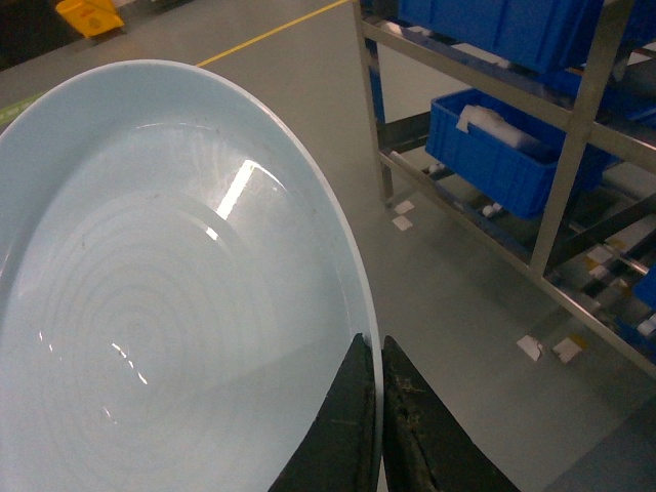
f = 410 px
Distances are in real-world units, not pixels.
The distance of the point at (286, 157) from the point at (486, 120) is about 108.6 cm.
Measured in 3D, the distance from the point at (247, 455) to the point at (181, 149) is 9.7 cm.
Along the camera's viewing axis, the point at (247, 455) is 11.6 cm out.
From the viewpoint of this photo, the point at (117, 336) is 13.7 cm away.
In this image, the depth of the point at (181, 149) is roughly 13.4 cm.
The nearer to the camera, of the point at (120, 99) and the point at (486, 120), is the point at (120, 99).
